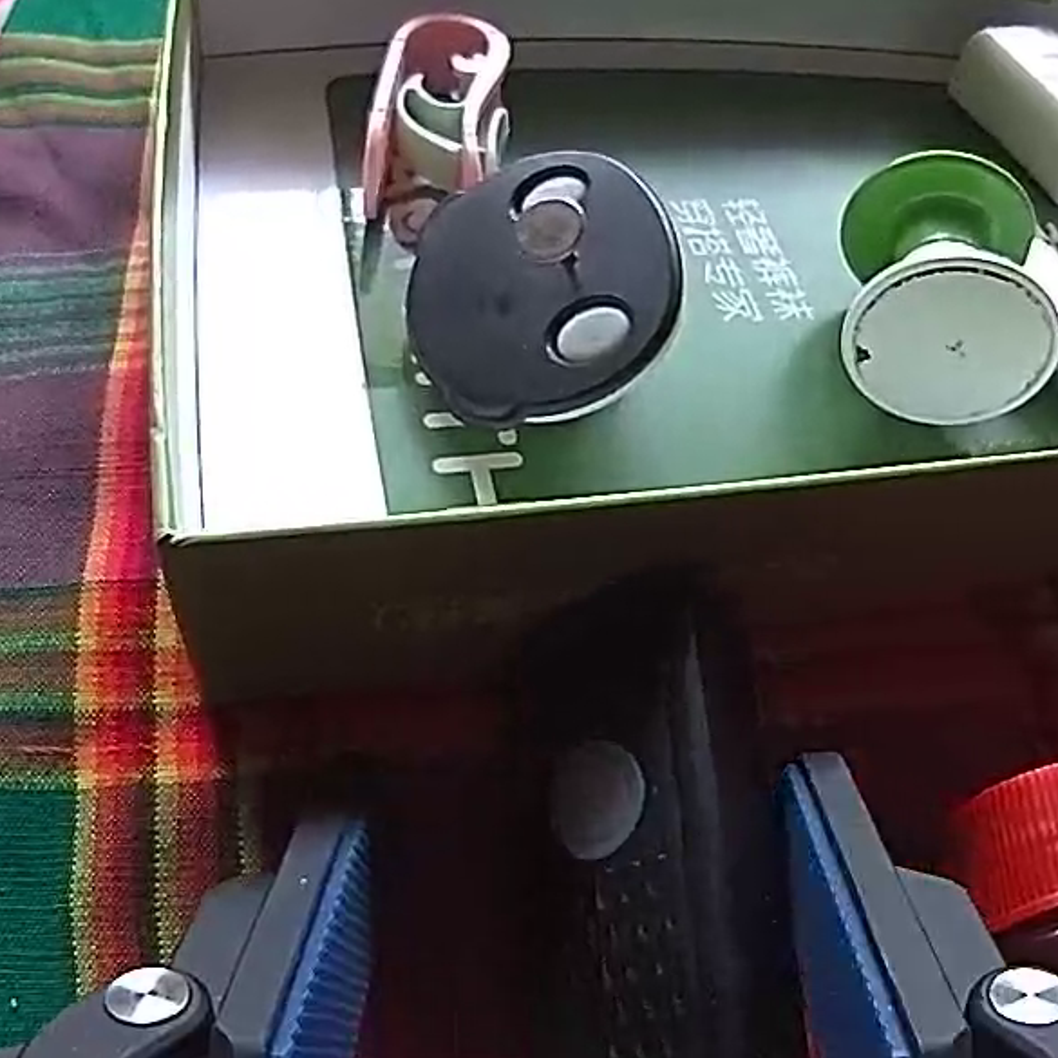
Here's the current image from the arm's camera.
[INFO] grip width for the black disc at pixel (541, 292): 4.1 centimetres
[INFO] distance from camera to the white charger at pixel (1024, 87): 21.6 centimetres
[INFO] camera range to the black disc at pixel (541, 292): 15.6 centimetres
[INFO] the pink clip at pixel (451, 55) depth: 19.5 centimetres
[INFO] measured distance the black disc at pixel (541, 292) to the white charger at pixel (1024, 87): 13.3 centimetres
